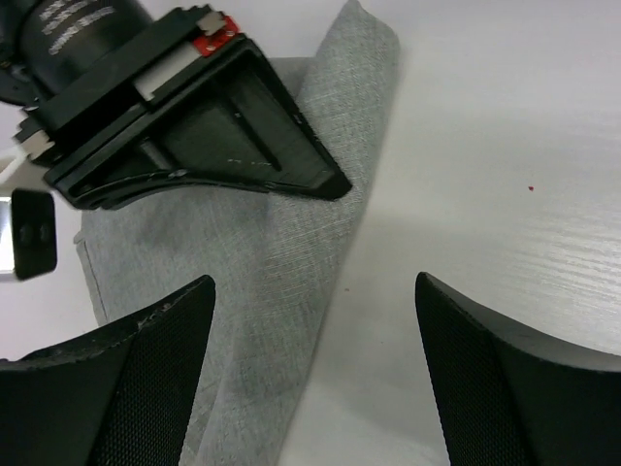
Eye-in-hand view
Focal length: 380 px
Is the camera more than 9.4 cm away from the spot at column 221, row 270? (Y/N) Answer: Y
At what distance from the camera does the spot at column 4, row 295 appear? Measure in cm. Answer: 35 cm
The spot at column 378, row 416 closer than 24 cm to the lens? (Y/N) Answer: Y
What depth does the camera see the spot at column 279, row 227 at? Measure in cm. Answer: 19 cm
